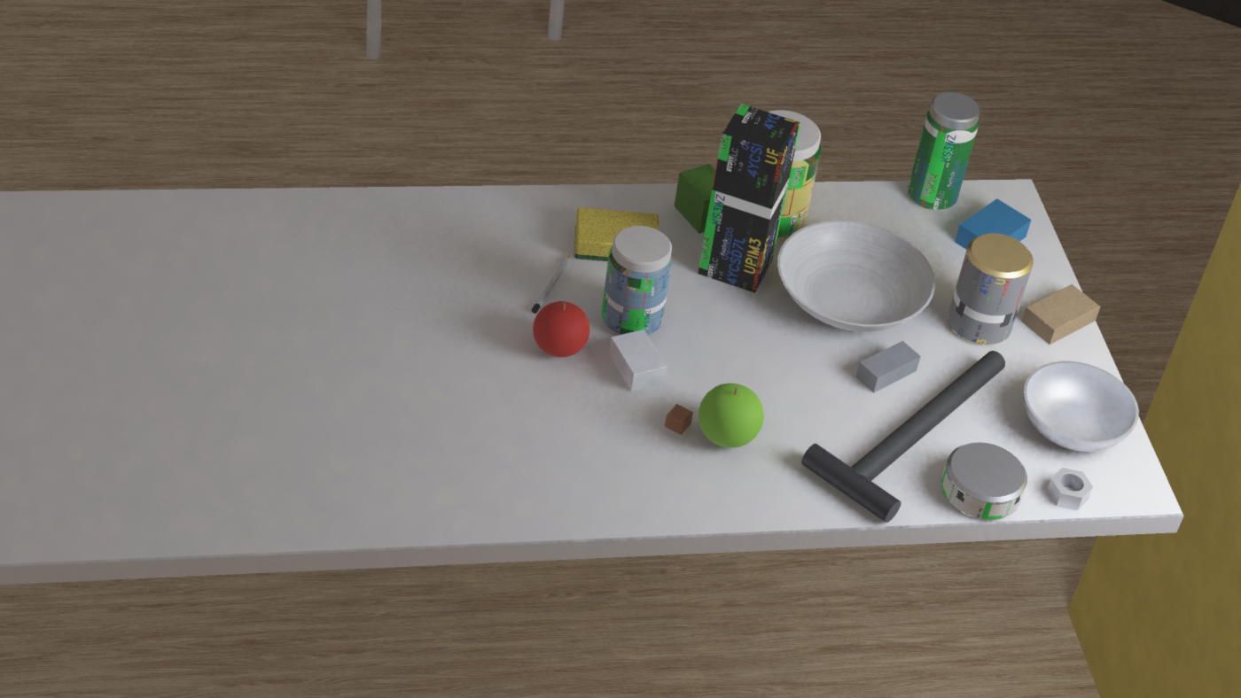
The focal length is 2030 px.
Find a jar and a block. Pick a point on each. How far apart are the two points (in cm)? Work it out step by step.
Jar: pixel (636, 280), depth: about 217.4 cm
Block: pixel (887, 366), depth: about 221.4 cm
Gap across the image: about 29.0 cm
Depth gap = 221.4 - 217.4 = 4.0 cm
Straight-line distance = sqrt(gap across the image^2 + depth gap^2) = sqrt(29.0^2 + 4.0^2) = 29.3 cm
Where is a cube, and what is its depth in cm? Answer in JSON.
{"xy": [678, 419], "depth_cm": 212.6}
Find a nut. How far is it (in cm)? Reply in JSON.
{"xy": [1071, 482], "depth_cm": 213.6}
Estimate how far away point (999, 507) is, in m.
2.079
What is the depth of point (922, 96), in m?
4.153
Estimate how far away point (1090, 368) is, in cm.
222.5
